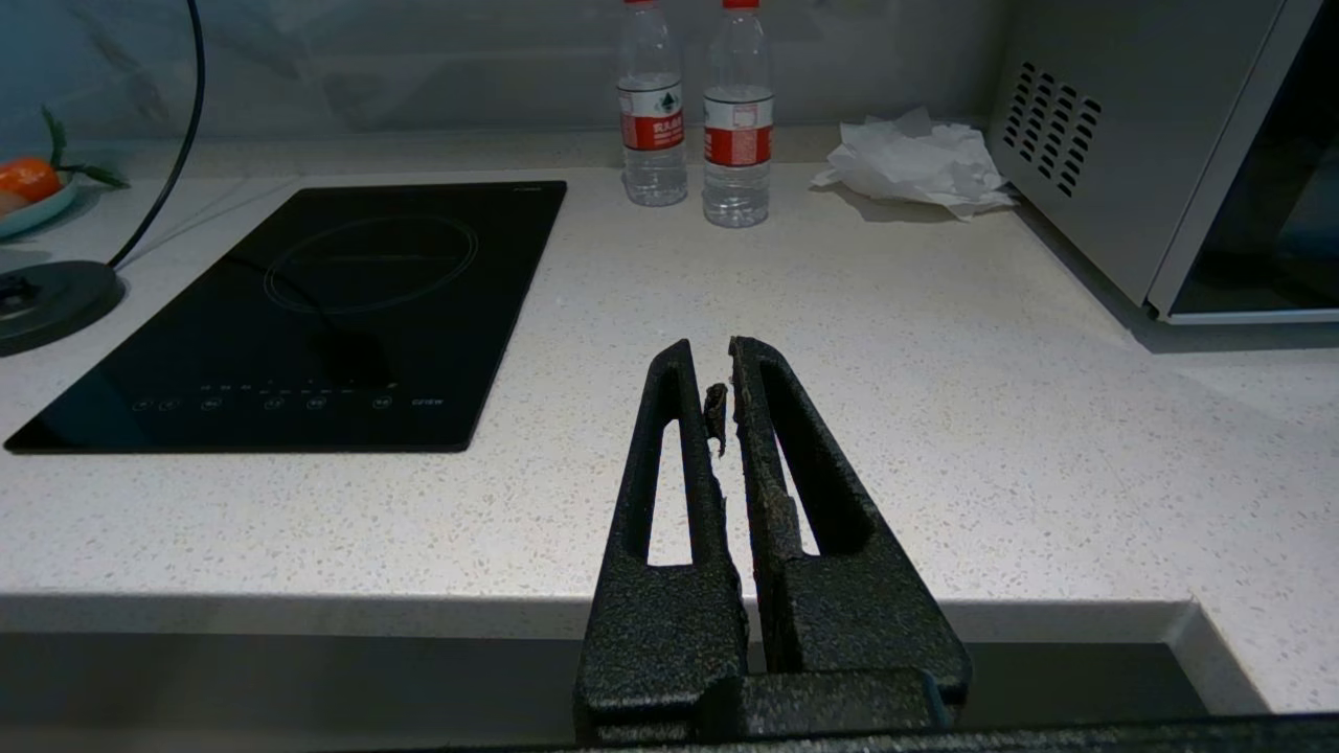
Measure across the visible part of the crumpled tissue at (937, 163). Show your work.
Real size ≈ 16.7 cm
Edges: (840, 141), (1006, 179)
Size in the image = sqrt((1006 - 840)^2 + (179 - 141)^2) = 170 px
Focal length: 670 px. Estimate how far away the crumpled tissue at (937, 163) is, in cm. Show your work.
Distance from the camera = focal length * real size / size in the image = 670 * 16.7 / 170 = 65.8 cm
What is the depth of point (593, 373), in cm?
46.7
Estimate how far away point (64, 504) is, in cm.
38.8
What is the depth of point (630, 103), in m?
0.625
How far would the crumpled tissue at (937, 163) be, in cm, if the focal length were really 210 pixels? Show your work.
Distance from the camera = focal length * real size / size in the image = 210 * 16.7 / 170 = 20.6 cm
